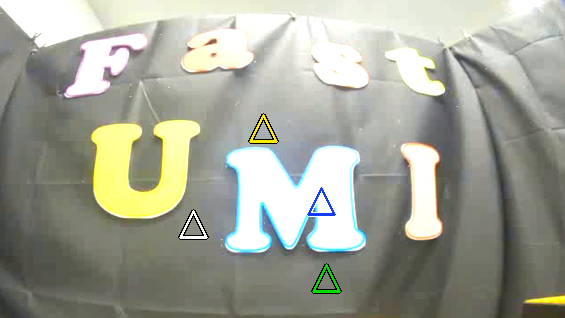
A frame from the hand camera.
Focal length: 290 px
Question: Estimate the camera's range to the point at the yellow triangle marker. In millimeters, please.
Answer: 837

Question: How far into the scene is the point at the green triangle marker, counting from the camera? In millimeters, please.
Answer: 713

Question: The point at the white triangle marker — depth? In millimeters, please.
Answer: 710

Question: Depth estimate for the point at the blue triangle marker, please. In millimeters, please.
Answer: 791

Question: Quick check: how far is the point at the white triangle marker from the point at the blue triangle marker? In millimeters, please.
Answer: 357

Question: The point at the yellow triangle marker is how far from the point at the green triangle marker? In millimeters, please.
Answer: 510

